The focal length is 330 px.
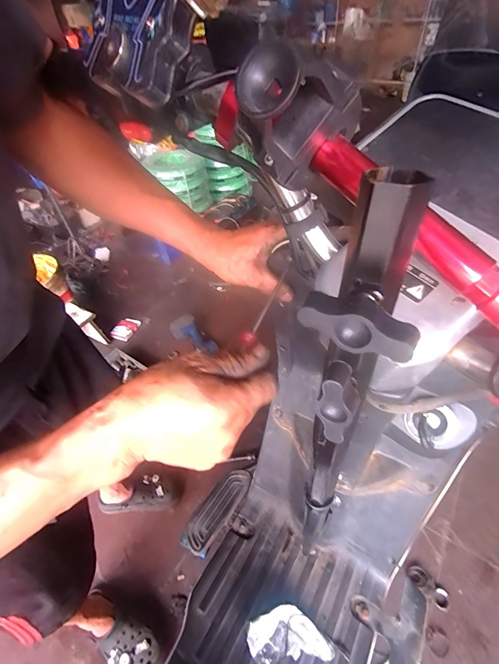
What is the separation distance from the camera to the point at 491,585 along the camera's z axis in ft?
2.79

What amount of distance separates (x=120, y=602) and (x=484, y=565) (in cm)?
95.9

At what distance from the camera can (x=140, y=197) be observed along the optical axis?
1.144ft

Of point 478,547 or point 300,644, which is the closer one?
point 300,644

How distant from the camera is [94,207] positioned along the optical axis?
35.4 cm

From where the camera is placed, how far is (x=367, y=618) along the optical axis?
1.990 ft

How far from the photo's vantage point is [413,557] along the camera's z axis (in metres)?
0.89

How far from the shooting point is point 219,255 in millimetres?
361

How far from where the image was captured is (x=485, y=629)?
0.79m

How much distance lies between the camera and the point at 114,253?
2.02 m

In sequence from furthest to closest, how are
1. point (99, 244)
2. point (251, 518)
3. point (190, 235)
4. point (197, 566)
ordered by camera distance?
point (99, 244)
point (197, 566)
point (251, 518)
point (190, 235)

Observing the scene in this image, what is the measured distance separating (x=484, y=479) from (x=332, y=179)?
123.2cm

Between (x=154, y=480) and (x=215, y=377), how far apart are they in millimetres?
936

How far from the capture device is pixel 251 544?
696 mm

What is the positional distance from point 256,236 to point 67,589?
66.4 centimetres

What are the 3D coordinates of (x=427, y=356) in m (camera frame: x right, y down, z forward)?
(0.106, 0.015, 0.197)

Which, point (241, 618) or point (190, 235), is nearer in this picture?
point (190, 235)

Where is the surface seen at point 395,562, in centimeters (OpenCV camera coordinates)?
(27.8, 43.9, 62.6)

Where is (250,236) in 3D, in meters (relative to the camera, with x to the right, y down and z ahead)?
(0.001, -0.102, 0.351)

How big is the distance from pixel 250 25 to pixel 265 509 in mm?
800

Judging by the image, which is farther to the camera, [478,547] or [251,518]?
[478,547]

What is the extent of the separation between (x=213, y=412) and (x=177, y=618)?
0.92m

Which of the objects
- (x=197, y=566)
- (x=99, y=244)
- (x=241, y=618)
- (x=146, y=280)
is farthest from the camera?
(x=99, y=244)
